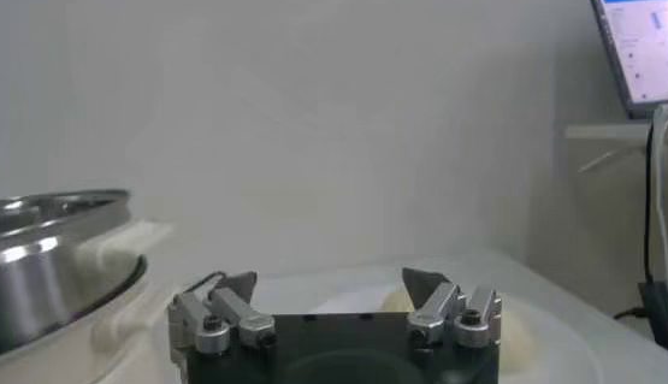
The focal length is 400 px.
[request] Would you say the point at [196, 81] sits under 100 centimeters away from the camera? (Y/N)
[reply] Y
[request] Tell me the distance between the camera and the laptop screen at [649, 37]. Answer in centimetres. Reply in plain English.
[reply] That's 61.9 centimeters.
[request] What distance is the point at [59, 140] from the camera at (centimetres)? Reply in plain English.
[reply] Depth: 60.4 centimeters.
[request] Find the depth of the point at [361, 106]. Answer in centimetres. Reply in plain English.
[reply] Its depth is about 68.0 centimeters.
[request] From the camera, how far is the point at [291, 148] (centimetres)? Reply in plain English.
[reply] Roughly 67.5 centimeters from the viewpoint.
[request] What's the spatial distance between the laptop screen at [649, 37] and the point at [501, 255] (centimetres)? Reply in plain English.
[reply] ~40.8 centimeters
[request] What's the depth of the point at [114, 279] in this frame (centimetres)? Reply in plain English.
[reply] Estimated at 30.6 centimeters.
